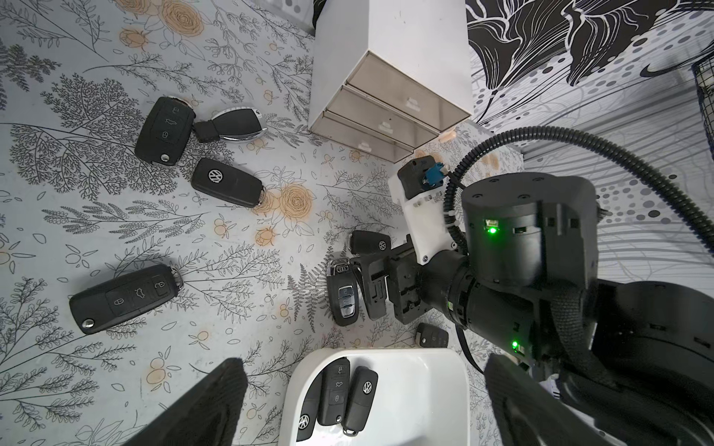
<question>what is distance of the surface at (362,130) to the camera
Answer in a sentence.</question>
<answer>The scene depth at the surface at (362,130) is 13.0 inches.</answer>
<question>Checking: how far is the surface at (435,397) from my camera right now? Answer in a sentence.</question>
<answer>The photo places the surface at (435,397) at a depth of 14.7 inches.</answer>
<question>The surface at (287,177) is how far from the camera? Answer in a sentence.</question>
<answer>In camera coordinates, the surface at (287,177) has a depth of 12.3 inches.</answer>
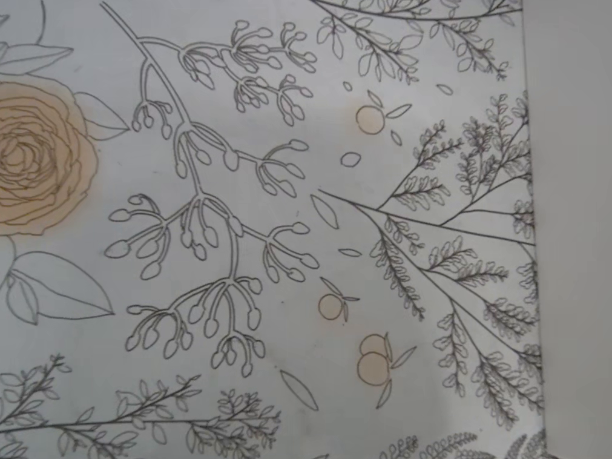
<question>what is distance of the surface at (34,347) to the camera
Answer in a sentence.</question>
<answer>The scene depth at the surface at (34,347) is 3.9 inches.</answer>
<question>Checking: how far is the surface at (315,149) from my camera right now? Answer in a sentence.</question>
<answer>The photo places the surface at (315,149) at a depth of 4.9 inches.</answer>
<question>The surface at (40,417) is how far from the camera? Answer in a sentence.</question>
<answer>In camera coordinates, the surface at (40,417) has a depth of 3.8 inches.</answer>
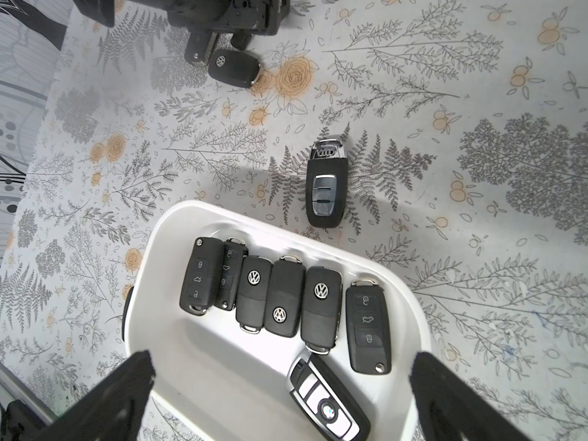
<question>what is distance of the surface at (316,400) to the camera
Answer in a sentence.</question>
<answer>The scene depth at the surface at (316,400) is 9.0 inches.</answer>
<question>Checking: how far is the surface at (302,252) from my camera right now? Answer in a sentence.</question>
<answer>The photo places the surface at (302,252) at a depth of 10.4 inches.</answer>
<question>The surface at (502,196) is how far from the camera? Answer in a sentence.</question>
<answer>In camera coordinates, the surface at (502,196) has a depth of 8.6 inches.</answer>
